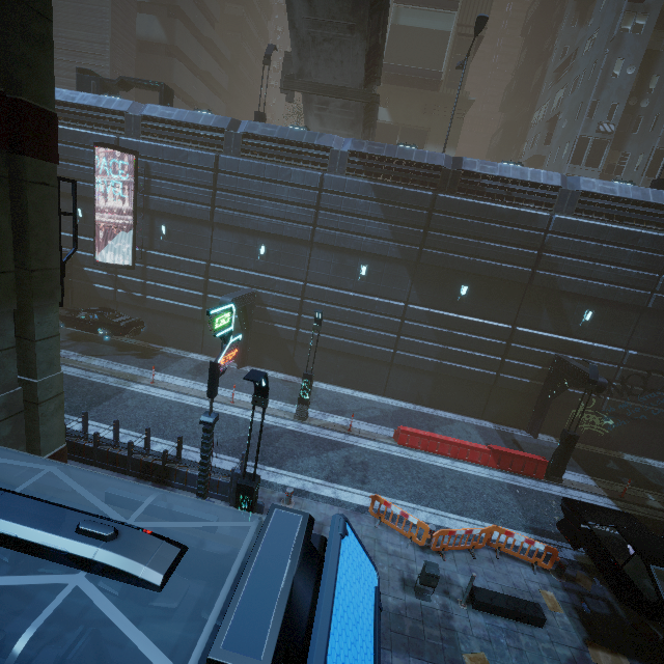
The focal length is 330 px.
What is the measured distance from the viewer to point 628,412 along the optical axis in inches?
735

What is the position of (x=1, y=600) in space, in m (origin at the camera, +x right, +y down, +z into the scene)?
(-4.84, 3.93, 4.87)

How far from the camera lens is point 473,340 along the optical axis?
18.9 metres

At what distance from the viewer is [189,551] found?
18.2 ft

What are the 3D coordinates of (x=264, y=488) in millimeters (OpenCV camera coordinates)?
(-2368, 5442, 11570)

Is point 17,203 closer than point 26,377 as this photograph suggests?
Yes

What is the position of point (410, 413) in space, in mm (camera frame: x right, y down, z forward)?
(4509, 4688, 19109)

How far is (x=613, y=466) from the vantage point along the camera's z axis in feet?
57.9

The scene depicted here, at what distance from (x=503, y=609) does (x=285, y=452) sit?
8.39m

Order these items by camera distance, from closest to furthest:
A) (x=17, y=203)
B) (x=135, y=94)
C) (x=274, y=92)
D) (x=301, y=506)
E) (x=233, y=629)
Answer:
(x=233, y=629), (x=17, y=203), (x=301, y=506), (x=135, y=94), (x=274, y=92)

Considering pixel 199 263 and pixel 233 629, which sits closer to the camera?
pixel 233 629

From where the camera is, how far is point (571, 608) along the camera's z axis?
9.41m

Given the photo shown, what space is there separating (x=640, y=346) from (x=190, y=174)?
26.5 metres

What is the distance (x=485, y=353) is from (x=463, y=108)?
2902 centimetres

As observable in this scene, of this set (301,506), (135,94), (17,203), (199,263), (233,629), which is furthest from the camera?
(135,94)

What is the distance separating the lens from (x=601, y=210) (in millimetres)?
16875

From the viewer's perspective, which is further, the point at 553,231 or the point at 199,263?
the point at 199,263

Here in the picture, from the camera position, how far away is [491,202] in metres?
17.4

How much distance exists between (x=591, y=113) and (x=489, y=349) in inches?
949

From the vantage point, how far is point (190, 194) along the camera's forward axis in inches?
749

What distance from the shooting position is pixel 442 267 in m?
18.2

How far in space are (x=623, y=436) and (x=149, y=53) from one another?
48.0m

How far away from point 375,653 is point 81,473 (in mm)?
10846
